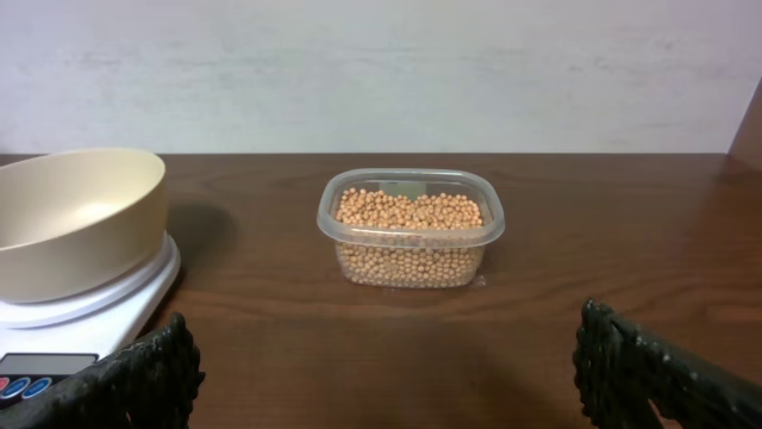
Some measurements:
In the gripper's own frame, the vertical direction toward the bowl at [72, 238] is down.
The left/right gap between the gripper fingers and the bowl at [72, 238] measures 20.2 centimetres to the left.
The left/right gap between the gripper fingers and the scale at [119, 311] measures 20.3 centimetres to the left.
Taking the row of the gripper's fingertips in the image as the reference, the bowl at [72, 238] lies above it.
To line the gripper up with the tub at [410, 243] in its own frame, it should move 2.4 centimetres to the right and 7.6 centimetres down.
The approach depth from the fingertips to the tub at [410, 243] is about 19.3 centimetres.
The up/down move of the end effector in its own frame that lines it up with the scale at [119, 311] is 12.4 centimetres down.
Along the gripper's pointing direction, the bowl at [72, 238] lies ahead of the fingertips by 14.8 centimetres.
